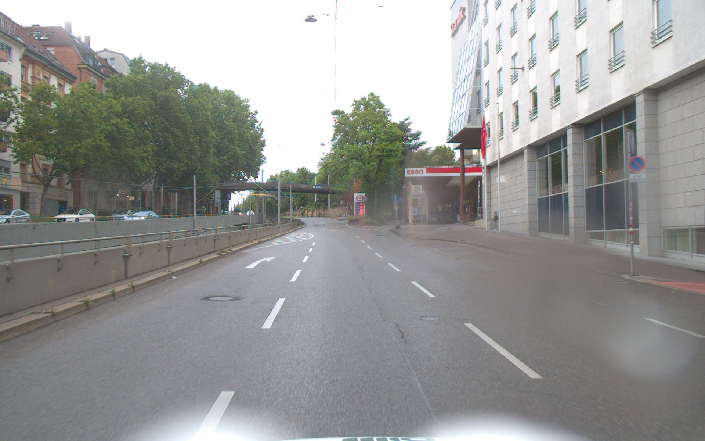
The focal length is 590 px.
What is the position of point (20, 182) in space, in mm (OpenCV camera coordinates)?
(-34120, -3270, 59840)

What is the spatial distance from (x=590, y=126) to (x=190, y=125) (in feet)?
195

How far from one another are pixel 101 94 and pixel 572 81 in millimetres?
58185

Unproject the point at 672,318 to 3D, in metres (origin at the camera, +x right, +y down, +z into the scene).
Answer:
(4.99, 1.53, 9.41)

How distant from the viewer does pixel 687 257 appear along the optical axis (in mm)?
19895

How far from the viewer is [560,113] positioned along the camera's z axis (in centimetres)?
2930

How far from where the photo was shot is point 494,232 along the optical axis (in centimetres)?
3643

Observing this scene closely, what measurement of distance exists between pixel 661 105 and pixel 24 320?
21.0 metres

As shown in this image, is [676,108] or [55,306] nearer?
[55,306]

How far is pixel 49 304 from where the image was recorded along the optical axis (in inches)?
365

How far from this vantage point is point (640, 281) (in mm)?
14400

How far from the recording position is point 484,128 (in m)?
40.8

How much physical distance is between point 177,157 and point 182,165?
1.12 m

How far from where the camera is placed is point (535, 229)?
34.1 meters

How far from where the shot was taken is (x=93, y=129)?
56502mm

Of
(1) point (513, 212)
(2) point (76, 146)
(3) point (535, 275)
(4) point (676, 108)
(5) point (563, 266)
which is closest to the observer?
(3) point (535, 275)

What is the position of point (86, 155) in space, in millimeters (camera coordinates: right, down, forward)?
(-26077, -5634, 56840)

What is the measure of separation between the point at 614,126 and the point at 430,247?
33.8 ft

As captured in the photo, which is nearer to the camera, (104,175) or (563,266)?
(563,266)

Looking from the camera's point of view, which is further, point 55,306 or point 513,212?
point 513,212

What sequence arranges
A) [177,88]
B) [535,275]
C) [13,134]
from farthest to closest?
[177,88]
[13,134]
[535,275]

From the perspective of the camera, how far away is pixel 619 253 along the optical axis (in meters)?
21.6

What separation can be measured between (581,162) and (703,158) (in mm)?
8896
